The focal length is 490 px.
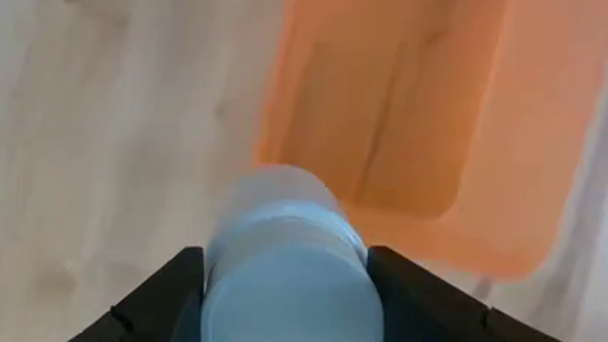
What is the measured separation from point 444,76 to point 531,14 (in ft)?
0.177

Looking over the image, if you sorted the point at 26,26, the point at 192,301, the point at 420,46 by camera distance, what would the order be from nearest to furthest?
1. the point at 192,301
2. the point at 26,26
3. the point at 420,46

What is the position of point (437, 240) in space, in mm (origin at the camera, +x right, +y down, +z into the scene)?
(71, 38, 274)

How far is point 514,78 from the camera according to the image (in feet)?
0.889

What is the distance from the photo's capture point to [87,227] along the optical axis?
0.794ft

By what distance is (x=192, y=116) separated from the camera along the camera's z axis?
24.5 cm

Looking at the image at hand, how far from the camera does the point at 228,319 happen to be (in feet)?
0.279

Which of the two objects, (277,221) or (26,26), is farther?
(26,26)

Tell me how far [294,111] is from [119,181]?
0.315ft

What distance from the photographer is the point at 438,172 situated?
0.884 feet

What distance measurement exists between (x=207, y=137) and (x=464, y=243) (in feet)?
0.491

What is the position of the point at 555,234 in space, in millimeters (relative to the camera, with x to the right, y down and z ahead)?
(137, 35, 285)

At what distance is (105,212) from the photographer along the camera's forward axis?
9.56 inches

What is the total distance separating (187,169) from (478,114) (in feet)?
0.504

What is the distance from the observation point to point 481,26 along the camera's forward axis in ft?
0.869

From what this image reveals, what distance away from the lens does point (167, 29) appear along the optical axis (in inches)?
9.41

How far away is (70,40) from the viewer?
232mm

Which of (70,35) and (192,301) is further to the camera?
(70,35)

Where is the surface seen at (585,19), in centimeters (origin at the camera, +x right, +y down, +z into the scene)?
(14.4, -7.8, 27.4)

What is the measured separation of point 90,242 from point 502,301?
0.744ft

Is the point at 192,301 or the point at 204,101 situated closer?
the point at 192,301

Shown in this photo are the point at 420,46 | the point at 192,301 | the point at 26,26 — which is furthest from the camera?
the point at 420,46

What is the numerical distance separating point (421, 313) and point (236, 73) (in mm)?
189
